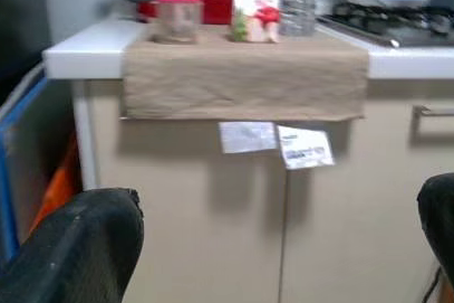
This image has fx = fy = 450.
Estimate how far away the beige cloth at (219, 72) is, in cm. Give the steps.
Actual size ≈ 31.4 cm
Opposite edges: (124, 71), (366, 75)
Size in the image = √((366 - 124)² + (75 - 71)²) = 242 px
Depth = focal length × actual size / size in the image = 450 × 31.4 / 242 = 58.4 cm
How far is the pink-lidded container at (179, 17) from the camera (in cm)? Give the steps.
Actual size ≈ 5.9 cm
Opposite edges: (158, 17), (201, 18)
Size in the image = √((201 - 158)² + (18 - 17)²) = 43 px
Depth = focal length × actual size / size in the image = 450 × 5.9 / 43 = 61.7 cm
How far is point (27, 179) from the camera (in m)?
0.582
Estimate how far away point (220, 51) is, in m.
0.582
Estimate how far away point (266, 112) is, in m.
0.599
